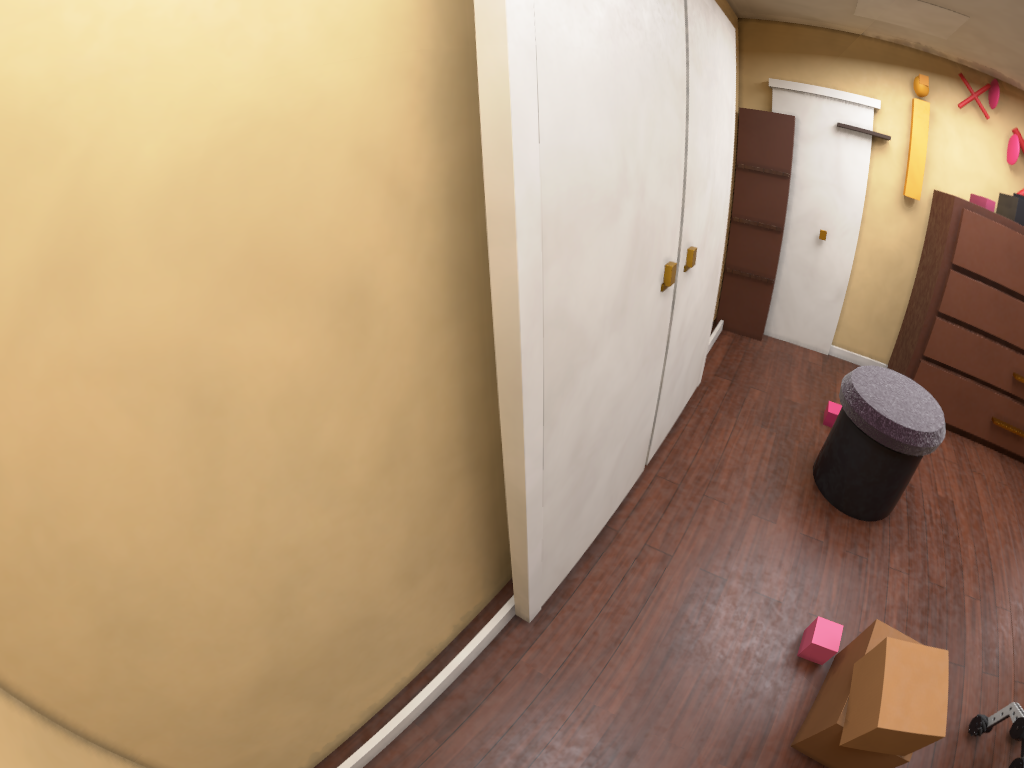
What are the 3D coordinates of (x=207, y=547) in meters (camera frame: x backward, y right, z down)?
(-0.591, -0.537, 0.288)

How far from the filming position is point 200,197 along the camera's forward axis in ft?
1.46

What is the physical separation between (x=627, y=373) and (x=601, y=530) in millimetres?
840

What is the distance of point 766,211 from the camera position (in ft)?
9.30

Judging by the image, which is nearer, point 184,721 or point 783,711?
point 184,721

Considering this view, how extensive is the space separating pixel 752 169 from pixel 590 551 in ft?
9.89

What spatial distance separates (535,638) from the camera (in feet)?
4.77

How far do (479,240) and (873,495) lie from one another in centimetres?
221.9

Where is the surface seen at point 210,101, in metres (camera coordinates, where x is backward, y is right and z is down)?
(-0.396, -0.410, -0.384)

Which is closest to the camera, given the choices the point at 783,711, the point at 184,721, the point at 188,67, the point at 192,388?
the point at 188,67

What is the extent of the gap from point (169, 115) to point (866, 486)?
2.71 meters

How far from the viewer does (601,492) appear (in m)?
1.65

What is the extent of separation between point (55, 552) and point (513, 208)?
3.140ft

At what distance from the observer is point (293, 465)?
0.71 meters

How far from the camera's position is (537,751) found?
3.512ft

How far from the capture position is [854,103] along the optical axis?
203.6 centimetres

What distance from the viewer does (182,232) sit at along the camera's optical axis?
44.1 centimetres

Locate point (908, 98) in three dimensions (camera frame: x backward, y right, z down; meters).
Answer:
(-1.742, 3.011, -2.168)

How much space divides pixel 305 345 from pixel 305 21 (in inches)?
21.30

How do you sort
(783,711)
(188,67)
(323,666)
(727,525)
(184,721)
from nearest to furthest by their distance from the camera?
1. (188,67)
2. (184,721)
3. (323,666)
4. (783,711)
5. (727,525)

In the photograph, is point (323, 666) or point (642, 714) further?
point (642, 714)

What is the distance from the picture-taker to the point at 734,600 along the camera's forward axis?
1489 millimetres

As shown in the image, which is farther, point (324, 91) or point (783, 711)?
point (783, 711)
